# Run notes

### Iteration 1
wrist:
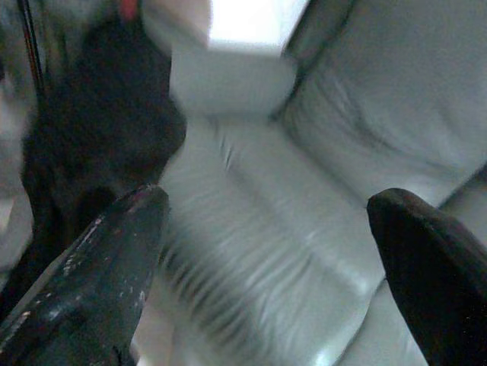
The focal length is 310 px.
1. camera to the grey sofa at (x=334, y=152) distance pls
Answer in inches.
About 34.0 in

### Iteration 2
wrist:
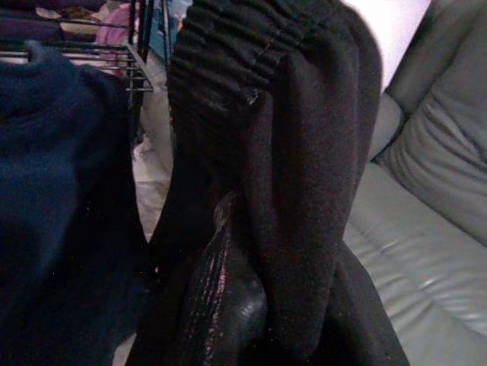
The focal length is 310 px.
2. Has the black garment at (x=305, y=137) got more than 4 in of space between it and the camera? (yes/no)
No

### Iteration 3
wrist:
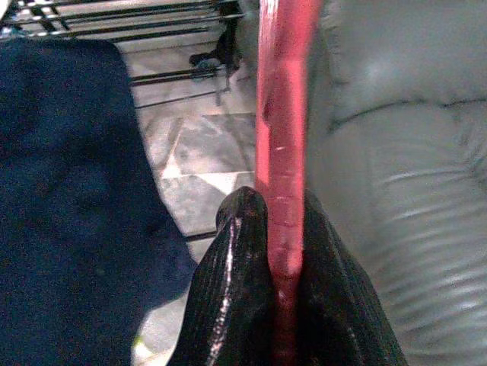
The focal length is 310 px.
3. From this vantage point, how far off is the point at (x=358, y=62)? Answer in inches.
About 20.1 in
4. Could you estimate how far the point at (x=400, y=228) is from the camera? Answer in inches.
About 16.8 in
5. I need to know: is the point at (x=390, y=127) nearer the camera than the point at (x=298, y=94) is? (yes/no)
No
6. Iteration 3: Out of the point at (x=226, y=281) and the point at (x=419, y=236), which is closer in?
The point at (x=226, y=281)

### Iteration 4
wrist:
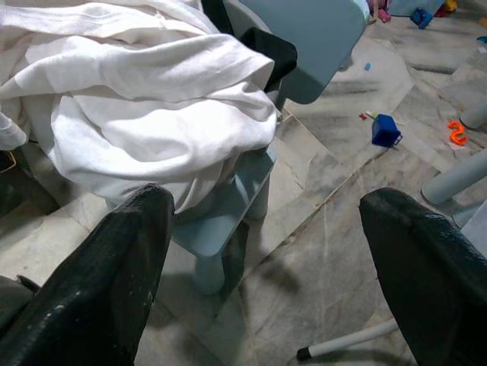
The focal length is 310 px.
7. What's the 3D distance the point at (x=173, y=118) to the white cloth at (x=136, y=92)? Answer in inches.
About 1.6 in
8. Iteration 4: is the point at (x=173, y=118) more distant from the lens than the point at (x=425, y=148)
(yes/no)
No
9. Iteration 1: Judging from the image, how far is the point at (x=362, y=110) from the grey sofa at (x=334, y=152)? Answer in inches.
About 5.3 in
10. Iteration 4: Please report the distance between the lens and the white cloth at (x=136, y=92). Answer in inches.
About 11.0 in
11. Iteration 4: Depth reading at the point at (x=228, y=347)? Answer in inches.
About 30.1 in
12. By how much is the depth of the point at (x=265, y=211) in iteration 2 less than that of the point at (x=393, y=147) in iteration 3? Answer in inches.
16.3 in
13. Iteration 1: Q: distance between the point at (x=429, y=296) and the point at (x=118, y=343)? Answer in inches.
About 2.8 in
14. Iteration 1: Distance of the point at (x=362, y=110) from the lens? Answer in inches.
About 32.1 in
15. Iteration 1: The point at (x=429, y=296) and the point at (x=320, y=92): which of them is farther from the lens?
The point at (x=320, y=92)
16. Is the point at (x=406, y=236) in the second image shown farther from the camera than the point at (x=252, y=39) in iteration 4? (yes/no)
Yes
